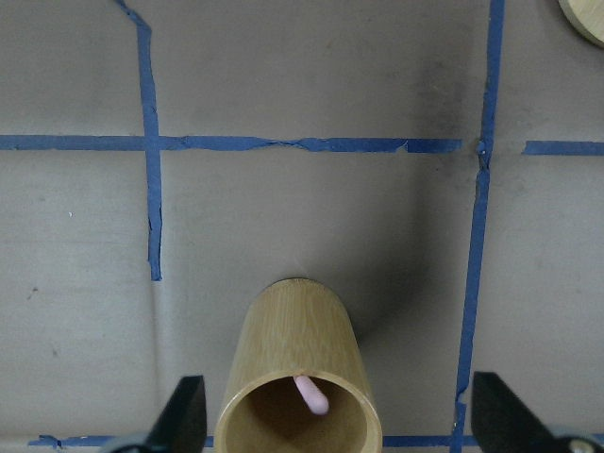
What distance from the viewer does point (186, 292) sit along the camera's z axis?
12.87 inches

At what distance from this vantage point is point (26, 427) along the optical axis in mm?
348

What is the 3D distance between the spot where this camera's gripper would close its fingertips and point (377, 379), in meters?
0.200

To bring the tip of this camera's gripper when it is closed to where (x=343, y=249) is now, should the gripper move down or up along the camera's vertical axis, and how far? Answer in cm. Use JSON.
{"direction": "up", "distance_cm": 4.1}

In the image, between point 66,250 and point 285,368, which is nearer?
point 285,368

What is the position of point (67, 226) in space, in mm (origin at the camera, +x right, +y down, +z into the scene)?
(-174, 2, 315)

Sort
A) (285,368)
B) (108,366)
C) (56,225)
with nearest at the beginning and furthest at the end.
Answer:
(285,368), (56,225), (108,366)

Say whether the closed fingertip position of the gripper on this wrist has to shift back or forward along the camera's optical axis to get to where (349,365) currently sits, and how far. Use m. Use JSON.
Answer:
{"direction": "forward", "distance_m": 0.065}

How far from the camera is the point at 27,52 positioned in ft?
0.954

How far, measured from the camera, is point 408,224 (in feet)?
1.046

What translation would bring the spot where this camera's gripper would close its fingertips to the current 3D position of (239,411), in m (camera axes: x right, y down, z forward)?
(-0.048, 0.042, 0.077)

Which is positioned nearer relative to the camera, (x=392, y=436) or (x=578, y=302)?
(x=578, y=302)

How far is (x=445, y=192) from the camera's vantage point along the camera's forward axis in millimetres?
315

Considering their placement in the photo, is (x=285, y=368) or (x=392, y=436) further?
(x=392, y=436)

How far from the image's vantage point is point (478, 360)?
0.342m

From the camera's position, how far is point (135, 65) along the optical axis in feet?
0.964

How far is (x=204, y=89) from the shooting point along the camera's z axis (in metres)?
0.298

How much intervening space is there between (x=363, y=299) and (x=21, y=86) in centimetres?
28.4

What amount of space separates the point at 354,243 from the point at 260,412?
132mm

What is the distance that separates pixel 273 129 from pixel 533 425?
0.239m

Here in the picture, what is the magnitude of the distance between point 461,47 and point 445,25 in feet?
0.061

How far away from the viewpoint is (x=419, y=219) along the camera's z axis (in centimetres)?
31.8

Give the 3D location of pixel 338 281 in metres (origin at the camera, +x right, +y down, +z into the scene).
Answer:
(0.023, 0.044, 0.327)

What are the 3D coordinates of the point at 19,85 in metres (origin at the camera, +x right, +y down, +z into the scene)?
(-0.196, -0.094, 0.295)

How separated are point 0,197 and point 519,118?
372 mm

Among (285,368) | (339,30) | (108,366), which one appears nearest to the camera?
(285,368)

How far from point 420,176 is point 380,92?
6.5cm
